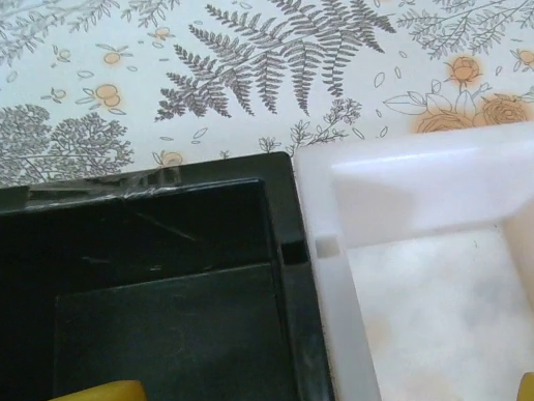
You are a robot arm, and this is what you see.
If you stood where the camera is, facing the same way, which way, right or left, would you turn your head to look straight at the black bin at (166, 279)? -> left
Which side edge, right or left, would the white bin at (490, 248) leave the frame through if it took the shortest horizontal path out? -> right
